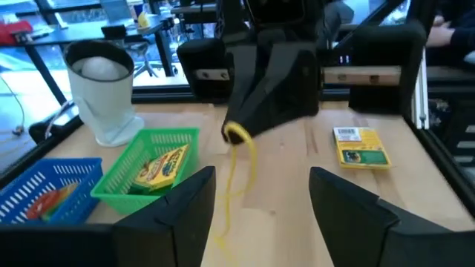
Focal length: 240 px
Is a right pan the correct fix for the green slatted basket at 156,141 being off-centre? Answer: no
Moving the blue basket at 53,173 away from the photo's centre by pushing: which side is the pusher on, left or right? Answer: right
